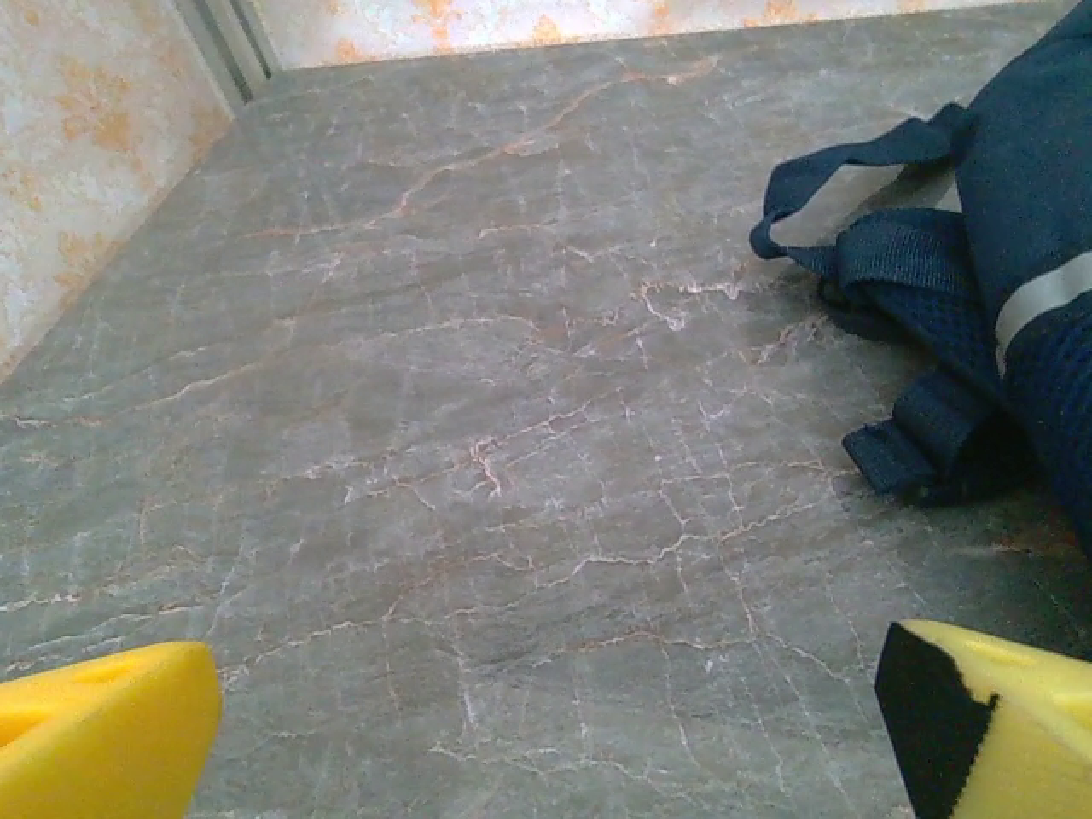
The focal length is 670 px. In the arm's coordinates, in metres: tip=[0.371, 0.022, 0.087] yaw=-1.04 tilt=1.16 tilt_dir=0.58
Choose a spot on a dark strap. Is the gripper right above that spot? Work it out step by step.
Dark strap: at (905, 255)
Spot straight below the gripper: (594, 781)
Offset right in the picture ≈ 0.098 m
Offset up in the picture ≈ 0.124 m
Picture right, in the arm's axes = (cos(yaw), sin(yaw)) = (cos(-1.04), sin(-1.04)) = (0.506, -0.862)
Picture up, in the arm's axes = (-sin(yaw), cos(yaw)) = (0.862, 0.506)
Move = offset right × picture right + offset up × picture up = 0.098 × (0.506, -0.862) + 0.124 × (0.862, 0.506) = (0.156, -0.022) m
Goal = tip + move = (0.371, 0.022) + (0.156, -0.022) = (0.527, 0.000) m
Length of the move = √(0.156² + (-0.022)²) = 0.158 m
Lined up (within 0.02 m)? 0.158 ≥ 0.02, so no
